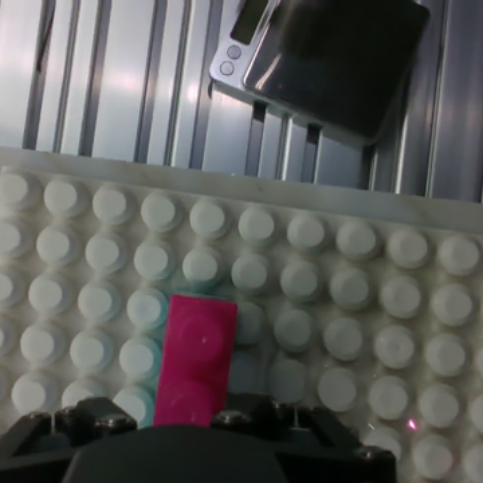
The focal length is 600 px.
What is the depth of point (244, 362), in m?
0.39
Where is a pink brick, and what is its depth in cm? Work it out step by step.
Pixel: (197, 352)
Edges: (162, 358), (230, 367)
Span in pixels = sqrt((230 - 162)**2 + (367 - 358)**2) = 69 px
Physical span ~ 3.0 cm
Depth = focal length * physical span / span in pixels = 600 * 3.0 / 69 = 26.1 cm
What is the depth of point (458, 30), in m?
0.44
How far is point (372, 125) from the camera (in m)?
0.42
